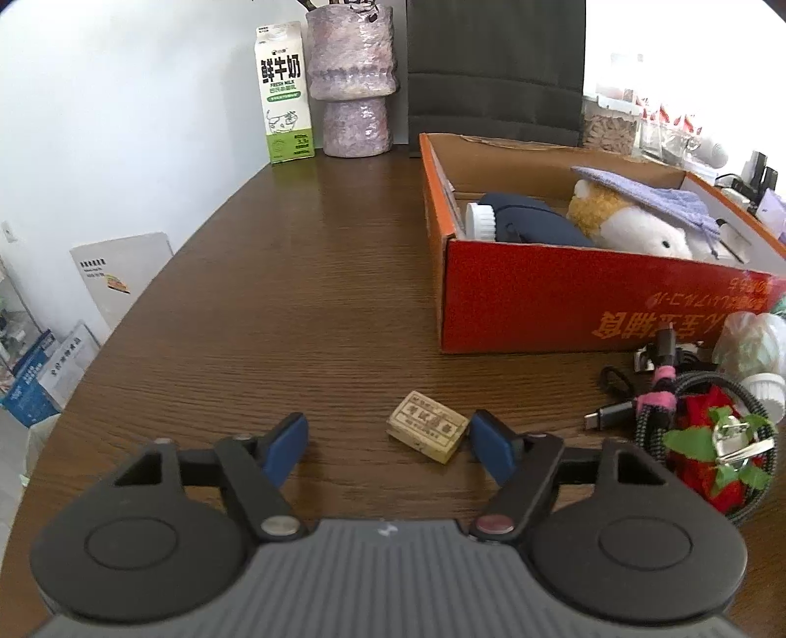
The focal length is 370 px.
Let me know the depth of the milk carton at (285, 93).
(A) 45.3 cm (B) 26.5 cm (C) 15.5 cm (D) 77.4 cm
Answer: (A)
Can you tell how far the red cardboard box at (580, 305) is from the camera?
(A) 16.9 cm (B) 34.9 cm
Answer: (A)
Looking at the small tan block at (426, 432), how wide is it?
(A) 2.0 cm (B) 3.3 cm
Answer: (B)
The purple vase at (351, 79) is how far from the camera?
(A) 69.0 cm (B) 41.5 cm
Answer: (B)
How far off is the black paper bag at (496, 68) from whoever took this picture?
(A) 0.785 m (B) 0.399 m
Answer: (B)
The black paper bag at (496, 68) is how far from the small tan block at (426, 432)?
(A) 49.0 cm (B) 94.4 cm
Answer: (A)
